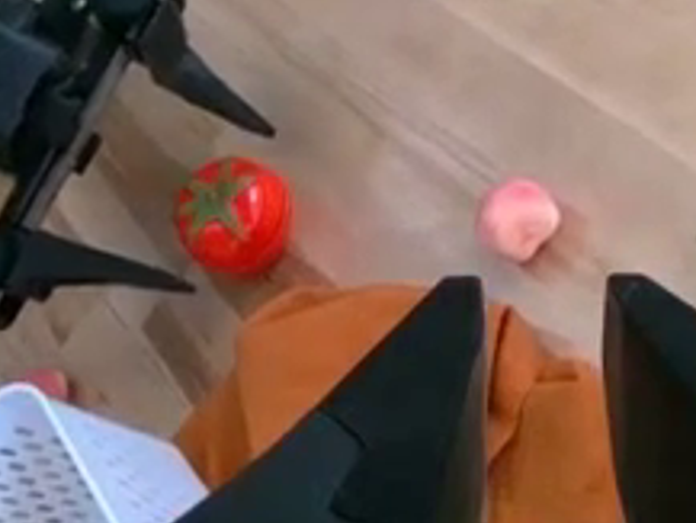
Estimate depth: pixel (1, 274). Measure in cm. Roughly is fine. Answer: around 45 centimeters
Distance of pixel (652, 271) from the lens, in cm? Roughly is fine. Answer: around 39 centimeters
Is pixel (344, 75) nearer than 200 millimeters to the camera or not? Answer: no
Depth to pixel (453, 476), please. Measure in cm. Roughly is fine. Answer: around 8 centimeters
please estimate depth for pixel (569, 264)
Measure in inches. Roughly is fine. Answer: around 16 inches
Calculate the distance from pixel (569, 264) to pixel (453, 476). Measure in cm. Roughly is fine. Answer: around 35 centimeters
